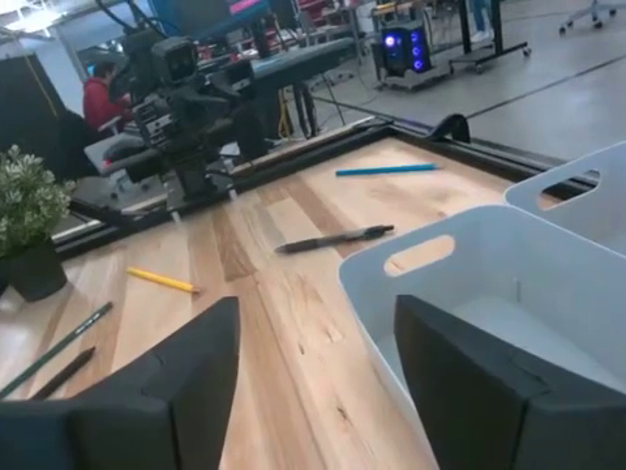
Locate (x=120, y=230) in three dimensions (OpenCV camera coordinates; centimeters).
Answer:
(-33.8, -0.8, 71.5)

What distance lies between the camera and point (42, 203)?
1.753 feet

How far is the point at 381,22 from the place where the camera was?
198.39 inches

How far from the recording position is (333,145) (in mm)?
798

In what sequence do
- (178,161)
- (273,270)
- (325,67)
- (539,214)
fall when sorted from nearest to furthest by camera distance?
1. (539,214)
2. (273,270)
3. (178,161)
4. (325,67)

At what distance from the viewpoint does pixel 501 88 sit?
3.86m

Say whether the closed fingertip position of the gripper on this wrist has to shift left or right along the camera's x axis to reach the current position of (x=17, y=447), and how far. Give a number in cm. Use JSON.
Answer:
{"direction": "left", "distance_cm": 2.6}

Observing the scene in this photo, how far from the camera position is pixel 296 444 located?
0.28 m

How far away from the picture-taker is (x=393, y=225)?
500 mm

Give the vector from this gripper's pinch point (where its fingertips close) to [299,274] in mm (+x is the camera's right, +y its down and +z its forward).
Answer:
(-17, 25, 355)

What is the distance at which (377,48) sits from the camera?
4.96 m

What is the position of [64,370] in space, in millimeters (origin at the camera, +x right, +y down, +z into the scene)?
(-254, 138, 409)

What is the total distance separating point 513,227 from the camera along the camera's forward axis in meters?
0.32

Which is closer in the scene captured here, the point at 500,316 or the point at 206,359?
the point at 206,359

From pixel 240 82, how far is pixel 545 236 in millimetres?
452

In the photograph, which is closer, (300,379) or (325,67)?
(300,379)

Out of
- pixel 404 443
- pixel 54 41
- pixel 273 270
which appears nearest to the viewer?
pixel 404 443

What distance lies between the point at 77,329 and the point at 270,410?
30.2cm

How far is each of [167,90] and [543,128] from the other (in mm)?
2902

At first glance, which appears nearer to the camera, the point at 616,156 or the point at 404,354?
the point at 404,354

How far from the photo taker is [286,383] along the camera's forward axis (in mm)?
330

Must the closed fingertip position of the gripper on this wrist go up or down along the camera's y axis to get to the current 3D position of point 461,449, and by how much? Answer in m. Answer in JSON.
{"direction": "down", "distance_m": 0.019}

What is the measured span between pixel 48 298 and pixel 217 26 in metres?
0.96

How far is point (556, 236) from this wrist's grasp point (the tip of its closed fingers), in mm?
227

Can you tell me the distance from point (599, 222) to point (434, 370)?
14.06 inches

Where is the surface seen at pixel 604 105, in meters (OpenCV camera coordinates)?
(1.890, -0.846, 2.916)

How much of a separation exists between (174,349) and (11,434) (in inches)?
1.57
